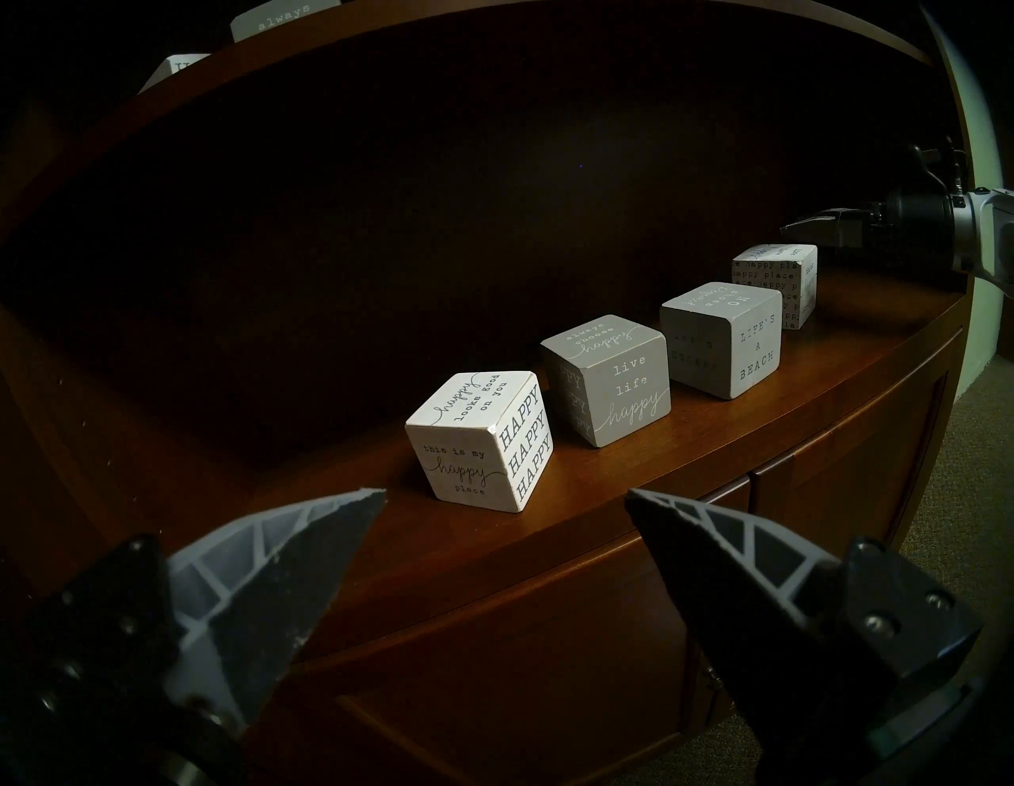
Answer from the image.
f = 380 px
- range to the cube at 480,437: 251 mm
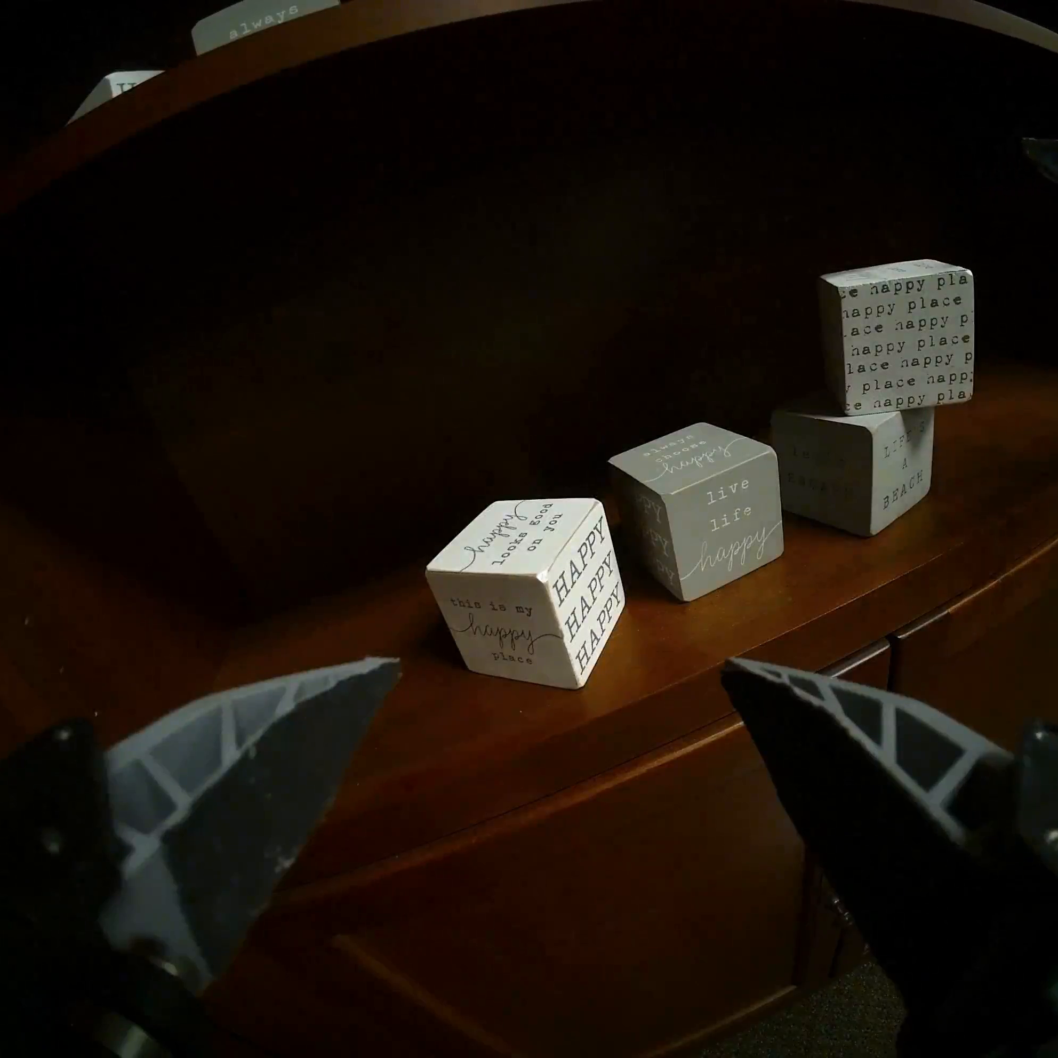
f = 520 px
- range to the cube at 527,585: 249 mm
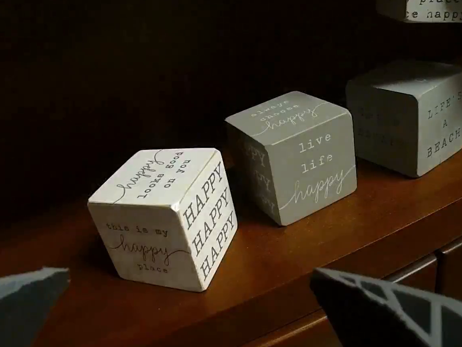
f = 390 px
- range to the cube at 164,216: 251 mm
